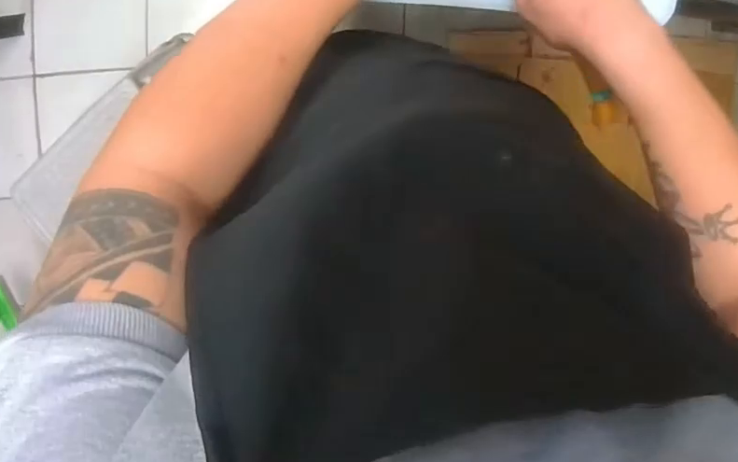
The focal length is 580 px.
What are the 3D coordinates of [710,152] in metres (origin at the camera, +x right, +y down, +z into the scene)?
(0.223, -0.049, 0.326)

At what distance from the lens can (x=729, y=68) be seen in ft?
4.440

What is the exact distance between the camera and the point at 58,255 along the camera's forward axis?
23.4 centimetres

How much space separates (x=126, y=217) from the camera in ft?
0.805

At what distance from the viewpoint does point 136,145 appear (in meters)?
0.269

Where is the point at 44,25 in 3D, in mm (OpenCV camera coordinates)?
(-771, -459, 1123)

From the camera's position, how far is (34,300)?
0.223 m

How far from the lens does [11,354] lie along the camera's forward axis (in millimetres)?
193

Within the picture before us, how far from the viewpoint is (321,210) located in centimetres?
23.6

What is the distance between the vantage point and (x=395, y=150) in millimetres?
278

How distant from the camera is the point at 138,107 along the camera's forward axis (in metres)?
0.281
